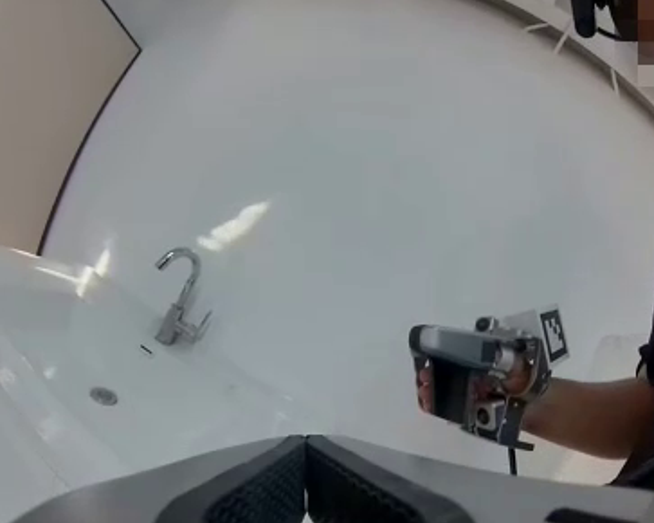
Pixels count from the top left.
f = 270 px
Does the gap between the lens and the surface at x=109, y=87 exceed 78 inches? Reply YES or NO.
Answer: NO
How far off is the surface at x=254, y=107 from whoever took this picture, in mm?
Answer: Around 898 millimeters.
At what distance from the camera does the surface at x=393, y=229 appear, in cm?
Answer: 78.0 centimeters from the camera.
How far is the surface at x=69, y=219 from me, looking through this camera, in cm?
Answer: I'd estimate 82.3 centimeters.
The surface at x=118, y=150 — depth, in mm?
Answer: About 885 millimeters from the camera.
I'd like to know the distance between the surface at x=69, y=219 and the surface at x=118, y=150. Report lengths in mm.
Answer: Looks like 336 millimeters.
